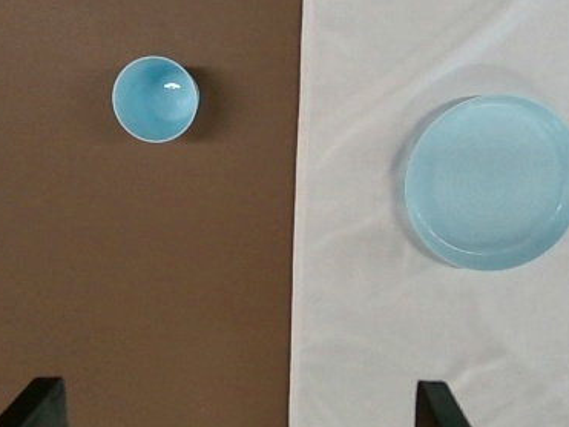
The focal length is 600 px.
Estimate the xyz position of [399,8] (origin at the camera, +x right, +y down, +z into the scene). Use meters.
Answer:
(0.115, -0.205, 0.587)

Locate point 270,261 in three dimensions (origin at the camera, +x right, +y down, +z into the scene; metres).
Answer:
(-0.015, 0.051, 0.644)

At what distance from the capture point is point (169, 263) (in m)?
0.643

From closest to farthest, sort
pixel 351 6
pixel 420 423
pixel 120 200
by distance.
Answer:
pixel 420 423
pixel 351 6
pixel 120 200

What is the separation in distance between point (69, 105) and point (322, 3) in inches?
10.95

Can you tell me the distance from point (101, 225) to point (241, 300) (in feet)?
0.559

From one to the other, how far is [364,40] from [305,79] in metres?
0.070

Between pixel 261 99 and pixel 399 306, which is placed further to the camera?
pixel 399 306

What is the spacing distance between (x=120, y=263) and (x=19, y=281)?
0.374 feet

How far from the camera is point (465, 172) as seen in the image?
618mm

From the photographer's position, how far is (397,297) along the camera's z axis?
653 mm

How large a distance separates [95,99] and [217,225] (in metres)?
0.181

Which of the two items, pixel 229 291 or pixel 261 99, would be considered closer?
pixel 261 99

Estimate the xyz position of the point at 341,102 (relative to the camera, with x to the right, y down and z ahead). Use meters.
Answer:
(0.058, -0.114, 0.607)

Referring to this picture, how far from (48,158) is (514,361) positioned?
0.554 m

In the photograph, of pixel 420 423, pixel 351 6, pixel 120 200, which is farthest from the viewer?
pixel 120 200

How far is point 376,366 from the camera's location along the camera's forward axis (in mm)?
672

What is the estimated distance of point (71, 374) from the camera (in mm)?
671

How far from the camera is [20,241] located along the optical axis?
2.089 ft

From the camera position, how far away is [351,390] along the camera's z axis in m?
0.679

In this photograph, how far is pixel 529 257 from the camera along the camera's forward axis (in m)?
0.633

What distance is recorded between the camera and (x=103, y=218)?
632 millimetres

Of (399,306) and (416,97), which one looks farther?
(399,306)
